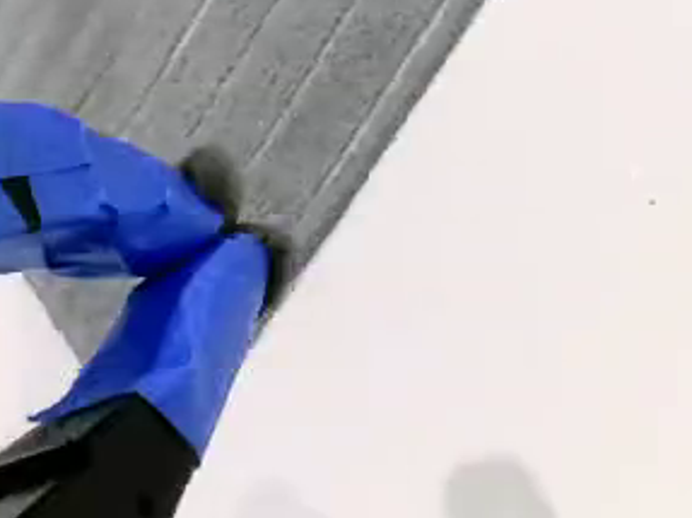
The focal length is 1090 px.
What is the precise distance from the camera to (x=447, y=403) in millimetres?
209

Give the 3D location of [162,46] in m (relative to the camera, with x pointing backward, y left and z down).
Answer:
(-0.281, 0.048, -0.056)

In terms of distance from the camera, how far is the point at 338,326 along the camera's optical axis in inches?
8.97

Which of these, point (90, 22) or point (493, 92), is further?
point (90, 22)

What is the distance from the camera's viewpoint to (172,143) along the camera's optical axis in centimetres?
27.0

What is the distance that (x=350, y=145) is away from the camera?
0.234 metres

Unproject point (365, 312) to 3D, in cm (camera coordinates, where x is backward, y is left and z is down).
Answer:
(-22.4, -0.4, 1.1)

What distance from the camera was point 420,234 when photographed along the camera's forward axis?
220mm

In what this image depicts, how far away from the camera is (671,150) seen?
0.189 metres

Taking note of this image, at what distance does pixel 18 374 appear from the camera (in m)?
0.283

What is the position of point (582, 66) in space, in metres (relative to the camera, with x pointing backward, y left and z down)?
(-0.204, -0.045, -0.036)

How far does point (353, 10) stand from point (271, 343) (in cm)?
7.6

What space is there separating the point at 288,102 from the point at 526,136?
0.063m

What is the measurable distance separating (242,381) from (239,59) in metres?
0.078

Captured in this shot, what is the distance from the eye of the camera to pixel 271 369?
9.30 inches

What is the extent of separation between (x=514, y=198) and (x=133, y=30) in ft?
0.438

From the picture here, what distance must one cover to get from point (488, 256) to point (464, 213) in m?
0.011

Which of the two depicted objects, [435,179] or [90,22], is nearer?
[435,179]

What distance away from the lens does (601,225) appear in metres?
0.195
